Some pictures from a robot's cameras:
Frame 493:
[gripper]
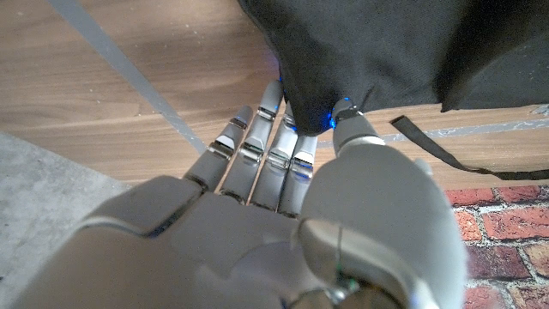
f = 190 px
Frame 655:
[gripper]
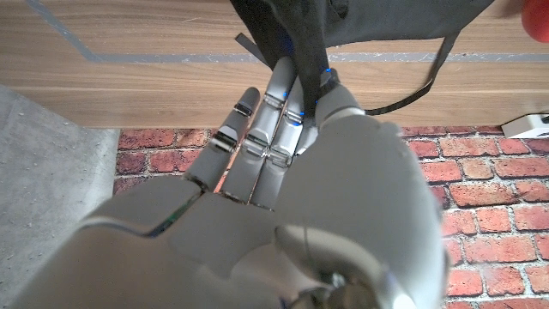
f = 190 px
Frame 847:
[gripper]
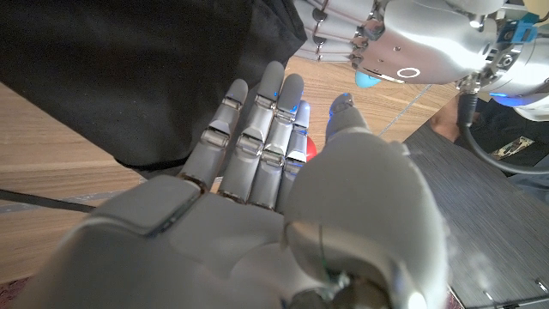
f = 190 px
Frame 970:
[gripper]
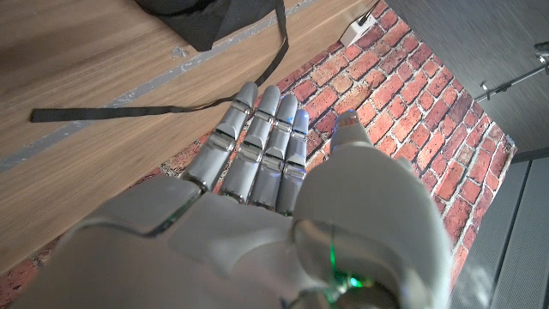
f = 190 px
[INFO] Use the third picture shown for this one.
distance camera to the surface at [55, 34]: 0.153 metres
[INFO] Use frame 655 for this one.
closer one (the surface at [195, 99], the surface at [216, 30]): The surface at [216, 30]
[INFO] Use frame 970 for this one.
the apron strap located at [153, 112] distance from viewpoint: 0.306 metres
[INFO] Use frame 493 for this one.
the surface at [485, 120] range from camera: 0.227 metres
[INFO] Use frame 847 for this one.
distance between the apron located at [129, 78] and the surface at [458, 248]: 2.235 metres
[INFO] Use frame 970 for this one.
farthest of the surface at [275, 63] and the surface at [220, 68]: The surface at [275, 63]
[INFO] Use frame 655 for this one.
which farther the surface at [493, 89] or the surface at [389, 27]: The surface at [493, 89]
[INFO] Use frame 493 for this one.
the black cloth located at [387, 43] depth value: 0.130 metres
